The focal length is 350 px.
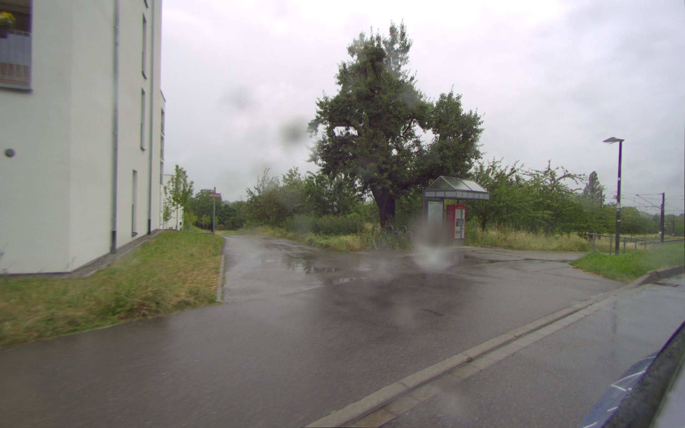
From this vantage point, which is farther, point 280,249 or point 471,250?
point 471,250

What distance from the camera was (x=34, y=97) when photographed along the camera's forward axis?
6.94m

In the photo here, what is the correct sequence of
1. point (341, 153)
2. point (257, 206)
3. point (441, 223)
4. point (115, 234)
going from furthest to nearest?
point (257, 206) → point (341, 153) → point (441, 223) → point (115, 234)

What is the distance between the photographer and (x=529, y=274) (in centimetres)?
824

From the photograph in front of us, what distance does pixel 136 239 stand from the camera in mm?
13599

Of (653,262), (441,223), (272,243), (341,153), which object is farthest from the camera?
(341,153)

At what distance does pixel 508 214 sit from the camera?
22.2 m

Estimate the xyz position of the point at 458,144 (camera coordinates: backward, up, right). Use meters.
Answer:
(-15.35, 2.71, 5.24)

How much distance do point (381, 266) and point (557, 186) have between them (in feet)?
87.1

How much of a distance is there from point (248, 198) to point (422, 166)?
102ft

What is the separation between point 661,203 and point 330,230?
45524mm

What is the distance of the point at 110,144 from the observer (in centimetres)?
994

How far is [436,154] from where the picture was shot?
1573 cm

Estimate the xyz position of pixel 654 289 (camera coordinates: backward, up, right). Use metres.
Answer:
(-7.04, -1.51, 6.30)

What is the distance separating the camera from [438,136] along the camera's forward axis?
618 inches

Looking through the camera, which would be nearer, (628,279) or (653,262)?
(628,279)

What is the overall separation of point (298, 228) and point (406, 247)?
696cm

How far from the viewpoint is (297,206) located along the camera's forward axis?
111 feet

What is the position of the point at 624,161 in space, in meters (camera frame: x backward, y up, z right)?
(-13.09, 1.72, 10.57)

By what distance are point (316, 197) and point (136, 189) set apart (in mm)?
14728

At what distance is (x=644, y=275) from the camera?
8.02 m

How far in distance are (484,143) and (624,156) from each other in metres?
5.89

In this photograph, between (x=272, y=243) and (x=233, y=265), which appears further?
(x=272, y=243)
